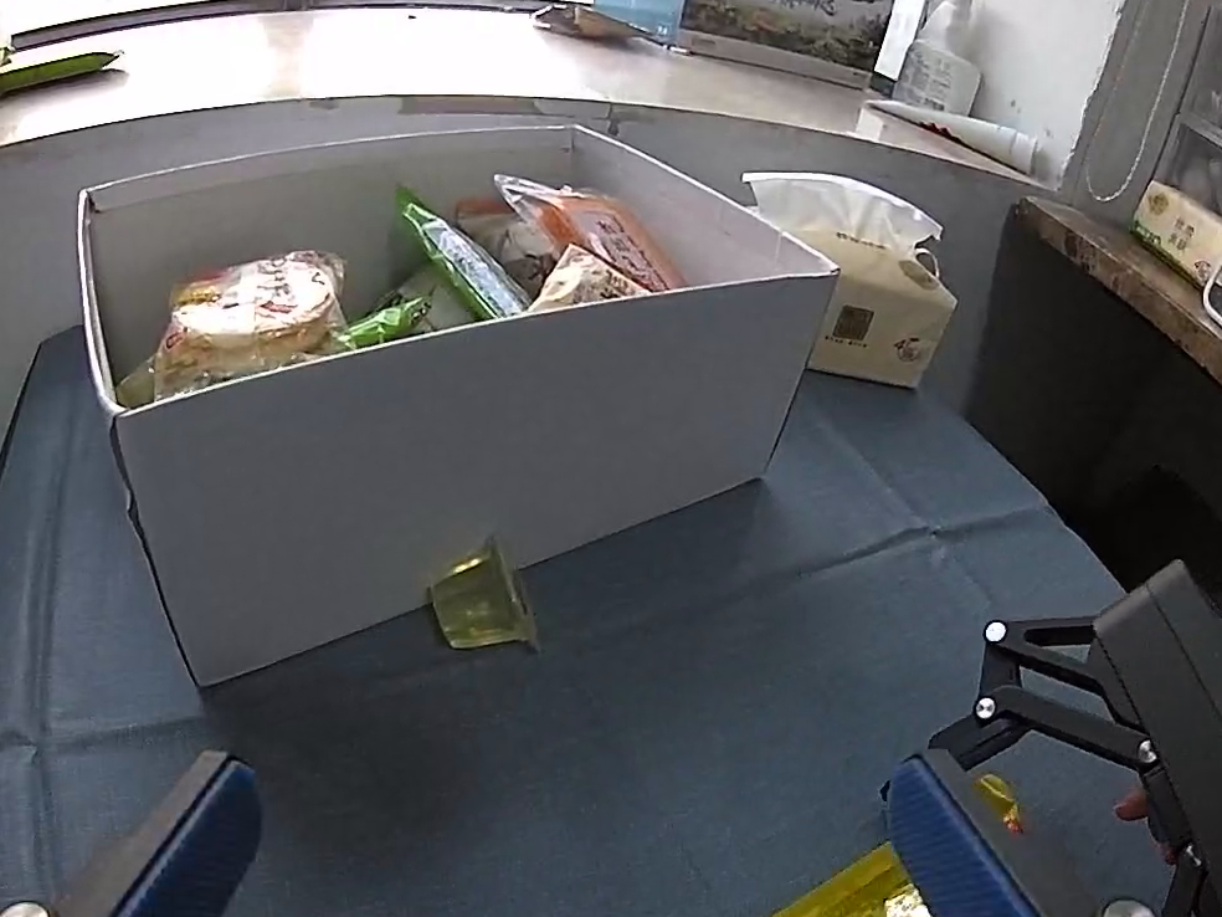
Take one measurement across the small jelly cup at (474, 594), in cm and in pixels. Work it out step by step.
Real size ≈ 3.4 cm
Endpoints: (461, 560), (494, 646)
Size in pixels = √((494 − 461)² + (646 − 560)²) = 92 px
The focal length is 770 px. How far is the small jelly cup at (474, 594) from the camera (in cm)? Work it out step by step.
Depth = focal length × real size / size in pixels = 770 × 3.4 / 92 = 28.5 cm
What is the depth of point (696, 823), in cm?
24.5
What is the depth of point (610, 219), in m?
0.36
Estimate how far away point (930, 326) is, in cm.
44.9
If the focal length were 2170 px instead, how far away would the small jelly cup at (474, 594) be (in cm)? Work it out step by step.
Depth = focal length × real size / size in pixels = 2170 × 3.4 / 92 = 80.2 cm
